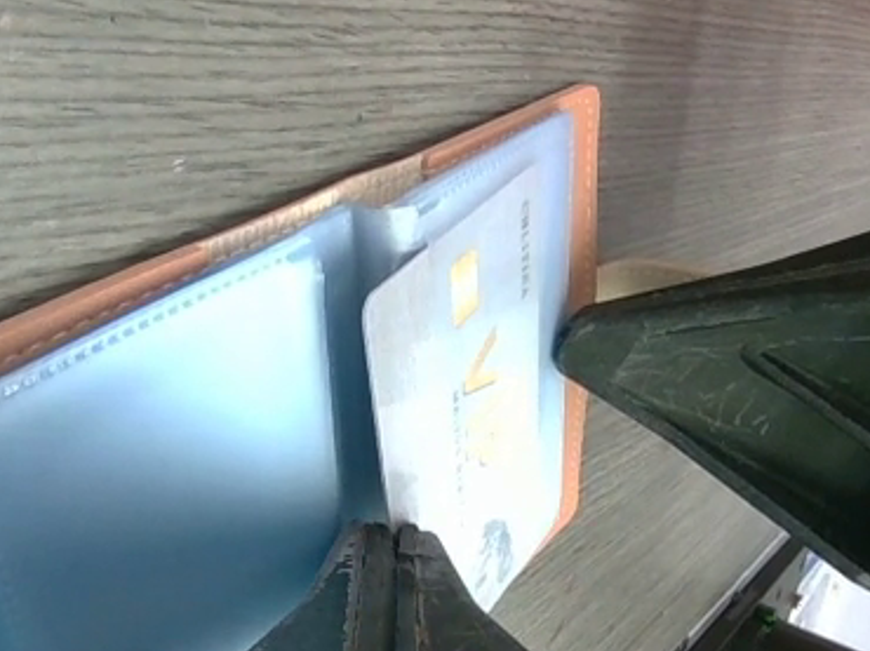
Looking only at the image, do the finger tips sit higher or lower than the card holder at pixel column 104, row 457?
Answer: Lower.
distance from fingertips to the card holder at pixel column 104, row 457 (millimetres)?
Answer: About 56 mm.
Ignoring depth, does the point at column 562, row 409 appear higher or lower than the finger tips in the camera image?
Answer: Higher.
